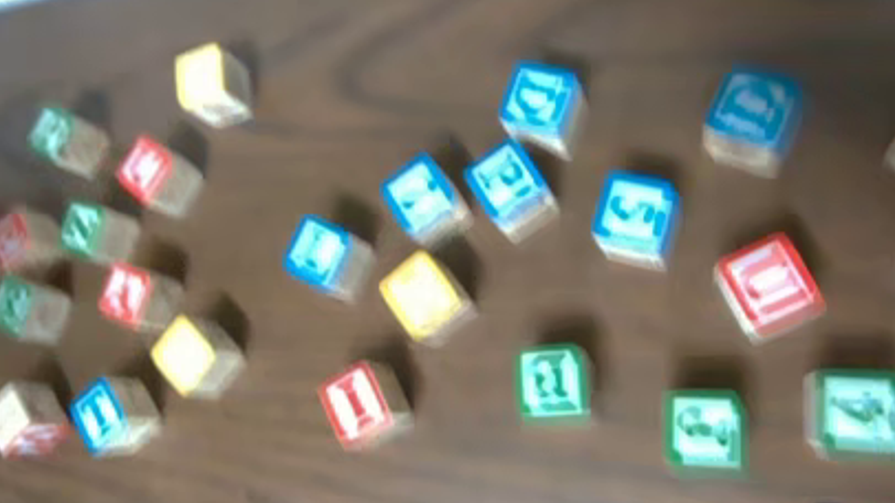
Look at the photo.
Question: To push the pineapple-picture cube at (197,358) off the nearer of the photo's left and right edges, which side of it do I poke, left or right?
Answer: right

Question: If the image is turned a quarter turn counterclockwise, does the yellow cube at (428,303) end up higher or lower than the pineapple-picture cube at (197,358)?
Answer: higher

